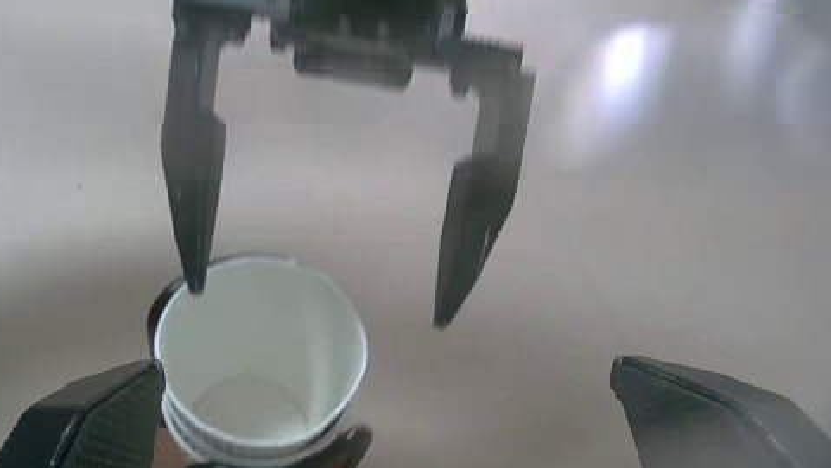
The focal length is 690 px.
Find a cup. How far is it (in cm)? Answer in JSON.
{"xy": [261, 368], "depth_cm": 28.2}
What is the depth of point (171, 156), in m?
0.18
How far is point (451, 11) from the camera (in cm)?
16.7
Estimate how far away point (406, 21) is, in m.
0.17
